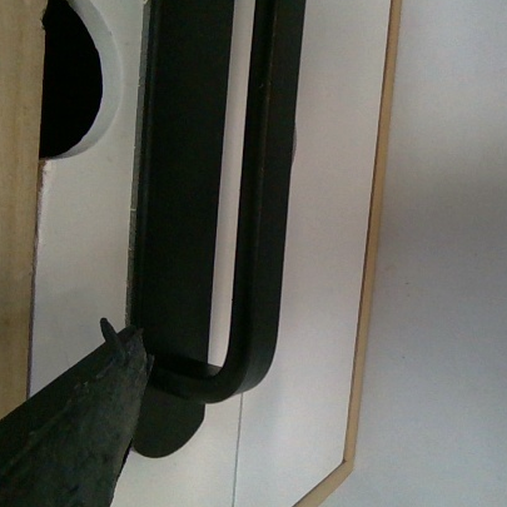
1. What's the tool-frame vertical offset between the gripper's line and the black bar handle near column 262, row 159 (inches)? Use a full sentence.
Aligning the fingers with the black bar handle near column 262, row 159, as seen in the wrist camera, takes a vertical move of 1.0 inches up.
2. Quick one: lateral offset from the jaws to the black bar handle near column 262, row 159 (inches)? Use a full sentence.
The horizontal offset in the image from the tool tip to the black bar handle near column 262, row 159 is 0.7 inches to the left.
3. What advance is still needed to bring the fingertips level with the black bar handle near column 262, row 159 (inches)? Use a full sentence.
The black bar handle near column 262, row 159 lies ahead of the gripper tips, along the gripper axis, by 1.5 inches.
